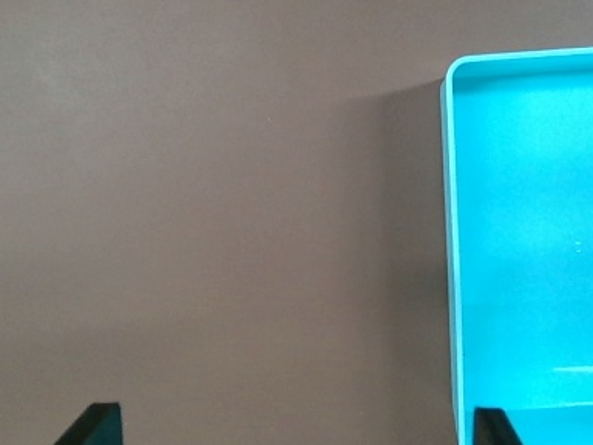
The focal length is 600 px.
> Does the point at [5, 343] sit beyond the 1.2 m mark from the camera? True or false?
False.
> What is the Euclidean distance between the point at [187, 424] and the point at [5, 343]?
0.181 m.
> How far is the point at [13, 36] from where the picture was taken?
0.510 m.
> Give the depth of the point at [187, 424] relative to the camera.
0.565 m.
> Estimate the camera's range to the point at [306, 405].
0.549 m.
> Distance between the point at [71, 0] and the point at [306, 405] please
0.403 m.
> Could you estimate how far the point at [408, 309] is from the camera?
0.522 m.
